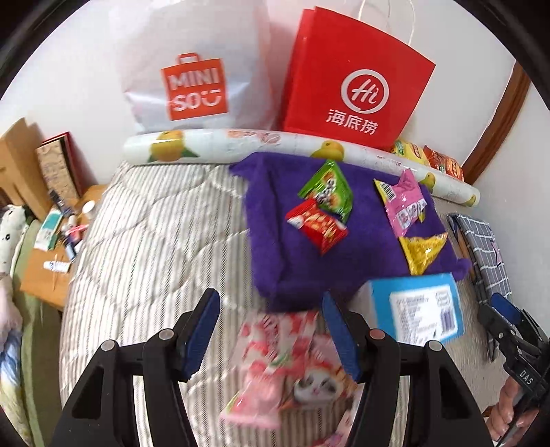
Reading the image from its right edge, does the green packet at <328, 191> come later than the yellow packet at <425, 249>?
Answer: yes
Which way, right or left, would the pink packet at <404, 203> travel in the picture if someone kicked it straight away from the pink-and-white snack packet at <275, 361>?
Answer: right
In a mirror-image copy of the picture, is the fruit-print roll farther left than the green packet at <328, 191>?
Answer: no
